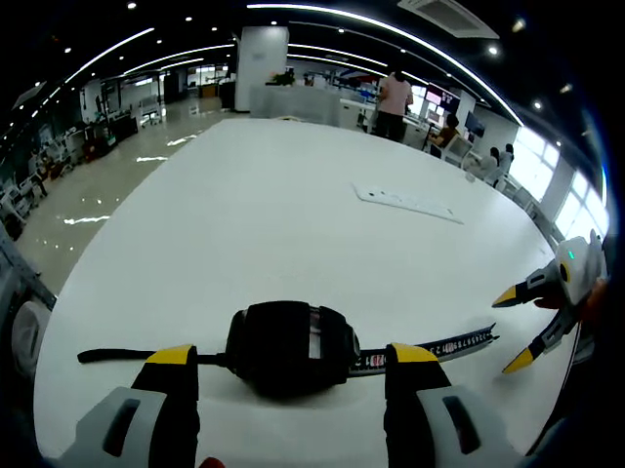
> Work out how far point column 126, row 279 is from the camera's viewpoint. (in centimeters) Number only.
18.5
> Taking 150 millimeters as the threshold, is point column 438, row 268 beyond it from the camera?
yes
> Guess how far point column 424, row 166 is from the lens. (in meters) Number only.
0.625
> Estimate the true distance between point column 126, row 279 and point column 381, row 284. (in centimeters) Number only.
31.4
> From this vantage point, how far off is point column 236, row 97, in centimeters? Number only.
377.5
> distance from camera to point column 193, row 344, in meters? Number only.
0.157
